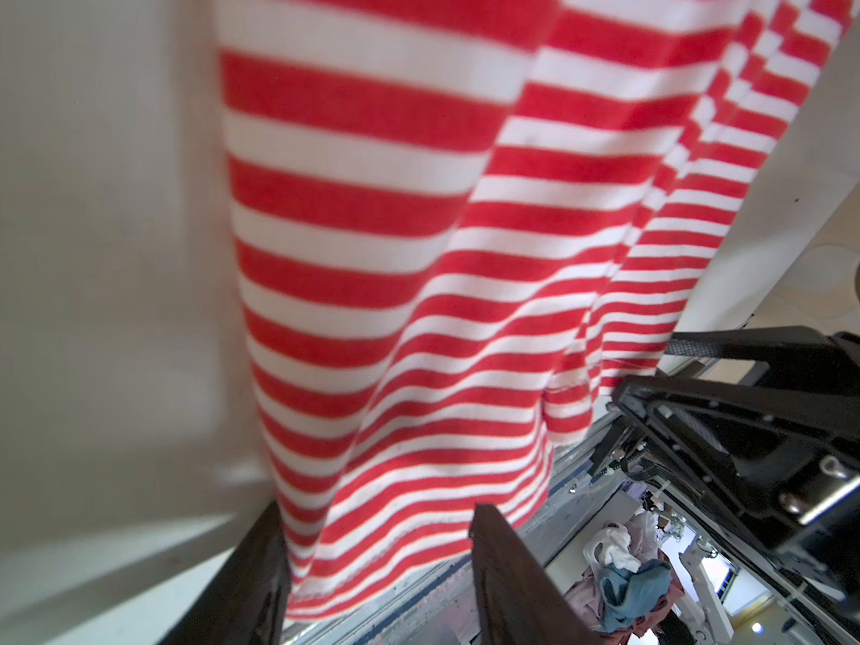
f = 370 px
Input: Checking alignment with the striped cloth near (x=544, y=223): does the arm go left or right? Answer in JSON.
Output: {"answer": "right"}
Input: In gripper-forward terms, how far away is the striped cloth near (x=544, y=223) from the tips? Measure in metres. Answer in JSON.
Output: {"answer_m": 0.012}
